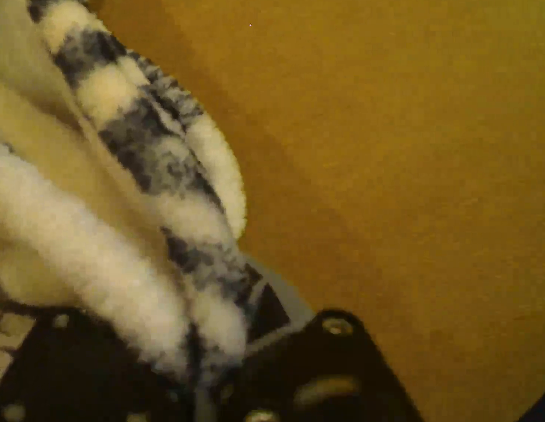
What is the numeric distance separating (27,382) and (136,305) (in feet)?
0.083

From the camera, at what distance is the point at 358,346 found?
7.9 cm

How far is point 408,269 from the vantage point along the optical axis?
169 millimetres

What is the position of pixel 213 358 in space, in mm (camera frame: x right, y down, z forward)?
(-11, 30, 75)

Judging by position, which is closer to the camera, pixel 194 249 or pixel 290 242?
pixel 194 249

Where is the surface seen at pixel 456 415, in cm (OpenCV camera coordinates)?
(8.9, 9.8, 17.5)

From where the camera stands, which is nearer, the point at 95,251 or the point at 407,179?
the point at 95,251

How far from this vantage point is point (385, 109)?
168 mm

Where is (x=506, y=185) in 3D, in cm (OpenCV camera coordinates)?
(11.1, -1.0, 17.5)

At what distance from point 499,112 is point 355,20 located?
0.083 metres

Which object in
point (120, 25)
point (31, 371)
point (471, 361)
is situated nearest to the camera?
point (31, 371)

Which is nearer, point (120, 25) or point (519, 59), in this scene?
point (120, 25)

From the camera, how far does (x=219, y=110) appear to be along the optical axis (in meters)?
0.158

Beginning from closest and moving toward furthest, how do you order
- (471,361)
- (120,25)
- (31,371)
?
1. (31,371)
2. (120,25)
3. (471,361)

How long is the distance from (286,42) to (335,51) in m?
0.024

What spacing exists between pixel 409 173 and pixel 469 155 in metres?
0.032

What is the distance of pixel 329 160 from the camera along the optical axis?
16.4 cm

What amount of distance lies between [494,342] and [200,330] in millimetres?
160

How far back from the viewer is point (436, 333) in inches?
6.75

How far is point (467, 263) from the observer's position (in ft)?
0.566

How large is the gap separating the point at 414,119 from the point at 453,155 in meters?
0.024

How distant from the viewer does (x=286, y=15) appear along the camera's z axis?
0.537 ft

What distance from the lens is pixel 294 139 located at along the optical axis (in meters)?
0.162
